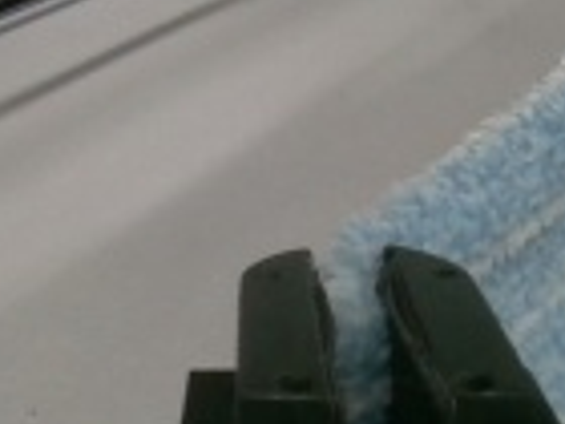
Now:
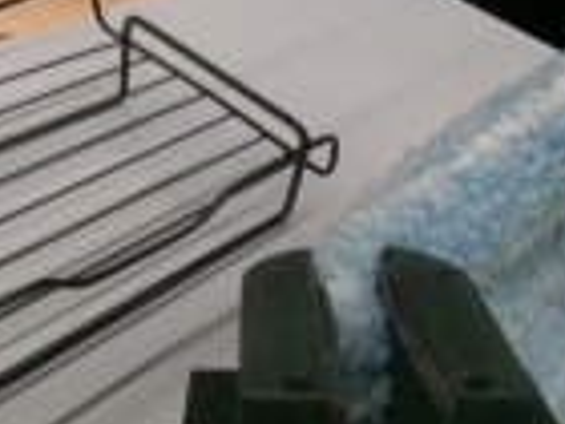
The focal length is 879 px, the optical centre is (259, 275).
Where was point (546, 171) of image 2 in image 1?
moved
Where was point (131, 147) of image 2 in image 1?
out of view
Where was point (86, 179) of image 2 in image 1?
out of view
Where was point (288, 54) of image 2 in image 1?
out of view
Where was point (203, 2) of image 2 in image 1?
out of view
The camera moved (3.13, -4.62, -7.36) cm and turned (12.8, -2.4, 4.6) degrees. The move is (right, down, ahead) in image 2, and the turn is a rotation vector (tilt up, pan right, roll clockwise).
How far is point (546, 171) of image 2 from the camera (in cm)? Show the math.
Same point in image 1: it moved, so can't triangulate
Estimated depth ≈ 13.2 cm
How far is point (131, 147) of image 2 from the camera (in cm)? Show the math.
Same point in image 1: out of view, so can't triangulate
Estimated depth ≈ 38.8 cm
